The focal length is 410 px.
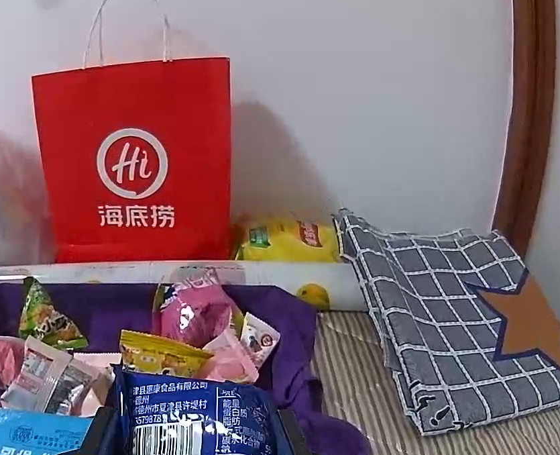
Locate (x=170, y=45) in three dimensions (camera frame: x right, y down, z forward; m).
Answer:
(-0.135, -0.257, 0.518)

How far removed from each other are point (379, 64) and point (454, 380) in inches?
16.87

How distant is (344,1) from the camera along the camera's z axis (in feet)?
1.713

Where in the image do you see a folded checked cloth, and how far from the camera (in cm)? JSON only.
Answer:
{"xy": [463, 321], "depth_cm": 42.2}

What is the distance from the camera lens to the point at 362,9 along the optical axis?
20.75 inches

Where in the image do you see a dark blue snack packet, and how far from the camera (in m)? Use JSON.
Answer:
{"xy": [201, 449], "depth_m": 0.088}

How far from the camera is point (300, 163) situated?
0.598 m

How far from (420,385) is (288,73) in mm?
426

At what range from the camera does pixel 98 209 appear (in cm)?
46.0

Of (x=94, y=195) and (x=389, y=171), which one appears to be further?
(x=389, y=171)

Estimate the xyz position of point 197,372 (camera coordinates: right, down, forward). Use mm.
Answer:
(-60, 107, 289)

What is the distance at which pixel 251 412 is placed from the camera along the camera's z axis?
0.099 metres

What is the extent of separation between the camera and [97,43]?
0.499m

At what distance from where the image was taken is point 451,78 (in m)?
0.572

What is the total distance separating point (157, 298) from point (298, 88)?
0.354 meters

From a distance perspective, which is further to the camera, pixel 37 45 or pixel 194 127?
pixel 37 45

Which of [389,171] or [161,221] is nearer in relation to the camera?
[161,221]

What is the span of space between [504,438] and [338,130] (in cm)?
44.3

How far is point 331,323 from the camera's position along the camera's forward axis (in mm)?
452
